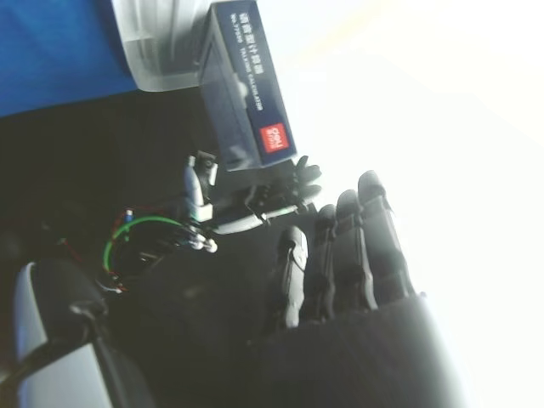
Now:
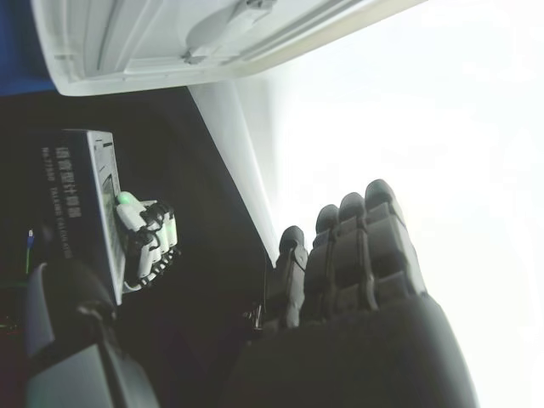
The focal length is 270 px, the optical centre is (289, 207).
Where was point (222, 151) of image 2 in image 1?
hidden
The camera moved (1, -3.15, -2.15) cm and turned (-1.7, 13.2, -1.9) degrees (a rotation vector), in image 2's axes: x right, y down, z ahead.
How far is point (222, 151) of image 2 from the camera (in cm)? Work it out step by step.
Same point in image 1: hidden, so can't triangulate
Depth by eye ≈ 47.9 cm
